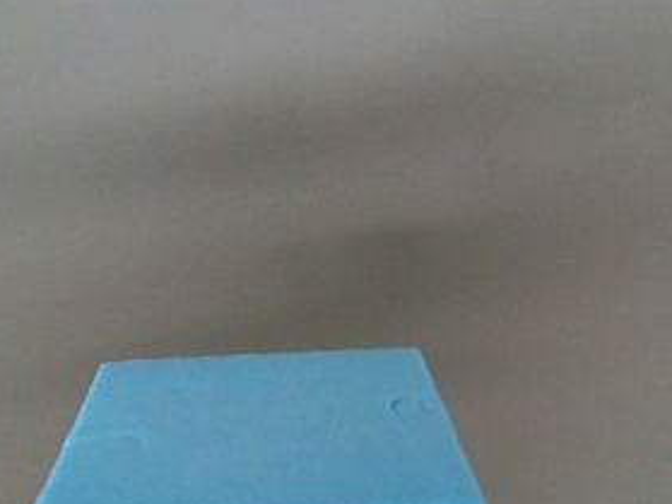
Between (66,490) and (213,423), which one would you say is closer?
(66,490)

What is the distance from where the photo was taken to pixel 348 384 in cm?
16.4

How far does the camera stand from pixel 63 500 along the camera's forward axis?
127 mm

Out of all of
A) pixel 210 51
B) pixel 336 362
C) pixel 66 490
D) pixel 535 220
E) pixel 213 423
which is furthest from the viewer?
pixel 535 220

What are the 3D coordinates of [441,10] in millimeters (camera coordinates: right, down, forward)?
(34, -78, 307)

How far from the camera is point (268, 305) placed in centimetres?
33.5

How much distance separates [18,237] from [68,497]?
0.693ft

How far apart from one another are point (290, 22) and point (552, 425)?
175 mm

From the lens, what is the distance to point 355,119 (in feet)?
1.04

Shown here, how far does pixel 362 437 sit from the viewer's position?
0.477 ft

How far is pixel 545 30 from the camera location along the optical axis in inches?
12.23

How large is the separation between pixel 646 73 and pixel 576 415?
127 mm

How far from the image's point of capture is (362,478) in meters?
0.13

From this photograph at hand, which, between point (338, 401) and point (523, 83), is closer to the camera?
point (338, 401)

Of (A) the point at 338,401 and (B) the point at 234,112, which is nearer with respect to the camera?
(A) the point at 338,401

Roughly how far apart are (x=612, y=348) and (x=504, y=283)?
49 mm

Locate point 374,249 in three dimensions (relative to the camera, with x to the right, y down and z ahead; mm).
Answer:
(14, -1, 331)

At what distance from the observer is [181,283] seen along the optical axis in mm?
331

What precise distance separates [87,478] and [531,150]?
22.5cm

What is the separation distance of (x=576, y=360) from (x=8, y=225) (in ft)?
0.69

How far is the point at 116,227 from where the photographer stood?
0.32m

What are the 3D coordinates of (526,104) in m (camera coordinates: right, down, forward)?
(0.064, -0.049, 0.318)

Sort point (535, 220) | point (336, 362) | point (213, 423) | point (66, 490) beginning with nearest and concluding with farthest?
1. point (66, 490)
2. point (213, 423)
3. point (336, 362)
4. point (535, 220)
